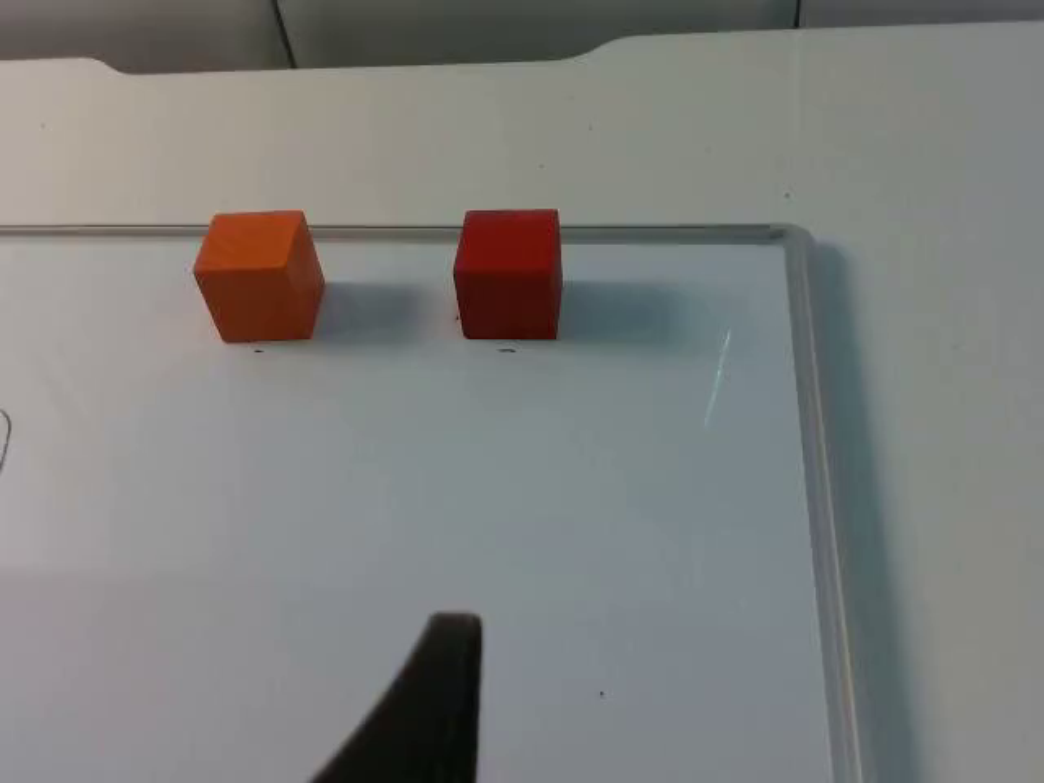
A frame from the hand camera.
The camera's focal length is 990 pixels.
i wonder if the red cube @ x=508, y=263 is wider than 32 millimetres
Yep
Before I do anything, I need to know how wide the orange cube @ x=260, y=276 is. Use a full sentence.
From the image, the width of the orange cube @ x=260, y=276 is estimated at 70 millimetres.
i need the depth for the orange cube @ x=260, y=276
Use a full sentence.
Measured from the camera, the orange cube @ x=260, y=276 is 508 millimetres away.
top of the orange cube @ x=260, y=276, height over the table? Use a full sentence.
The top of the orange cube @ x=260, y=276 is 60 millimetres above the table.
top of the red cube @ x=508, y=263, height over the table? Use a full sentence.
Measured up from the table, the highest point of the red cube @ x=508, y=263 is at 58 millimetres.
